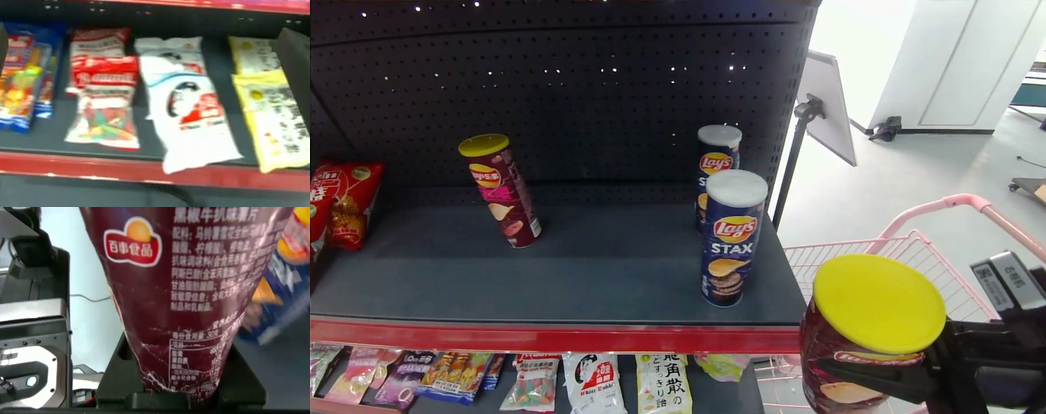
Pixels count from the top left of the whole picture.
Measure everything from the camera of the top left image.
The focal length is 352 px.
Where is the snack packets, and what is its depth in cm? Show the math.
Pixel: (97, 90)
Edges: (102, 57), (102, 143)
Apparent span = 143 - 57 = 86 px
Actual span: about 16.6 cm
Distance = focal length * actual span / apparent span = 352 * 16.6 / 86 = 67.9 cm
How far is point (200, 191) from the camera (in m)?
0.942
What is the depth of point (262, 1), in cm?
28.8
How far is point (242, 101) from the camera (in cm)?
65.5
